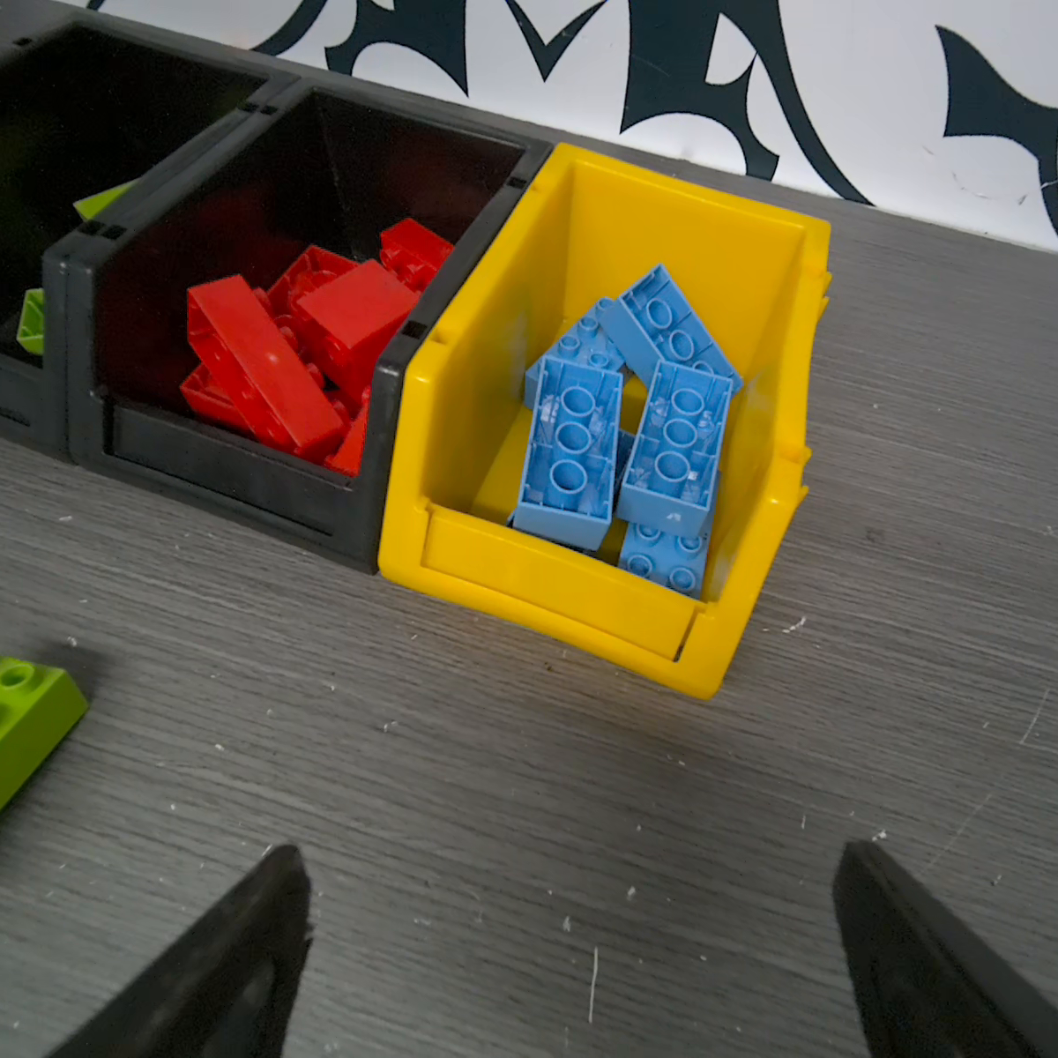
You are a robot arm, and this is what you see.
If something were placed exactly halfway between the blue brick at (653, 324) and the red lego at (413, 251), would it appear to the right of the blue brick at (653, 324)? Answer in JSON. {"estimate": "no"}
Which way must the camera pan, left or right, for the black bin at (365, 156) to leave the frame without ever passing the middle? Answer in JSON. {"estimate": "right"}
